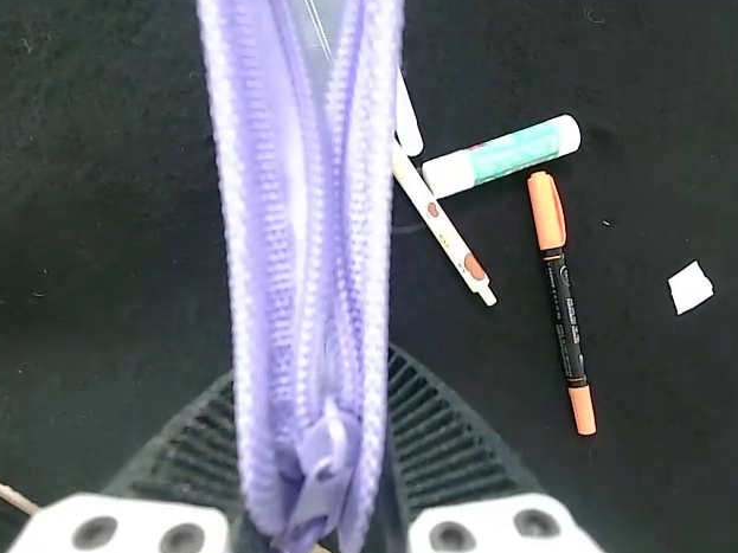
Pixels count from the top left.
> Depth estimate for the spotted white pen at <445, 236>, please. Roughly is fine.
275mm
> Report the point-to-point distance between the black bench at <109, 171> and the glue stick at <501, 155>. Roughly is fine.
192mm
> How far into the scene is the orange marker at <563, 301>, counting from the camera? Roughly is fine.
282mm
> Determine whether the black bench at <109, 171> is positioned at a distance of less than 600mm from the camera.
yes
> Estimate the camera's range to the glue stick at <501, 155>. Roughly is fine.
269mm
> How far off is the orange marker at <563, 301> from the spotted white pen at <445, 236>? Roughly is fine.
71mm
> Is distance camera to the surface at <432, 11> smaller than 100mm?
no
